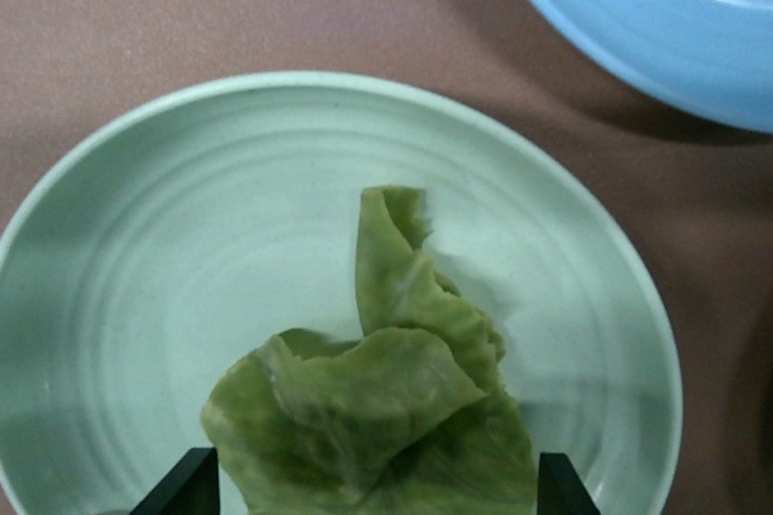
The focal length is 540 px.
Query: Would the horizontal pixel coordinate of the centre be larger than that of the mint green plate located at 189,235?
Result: Yes.
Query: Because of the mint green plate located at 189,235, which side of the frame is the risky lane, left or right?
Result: Left.
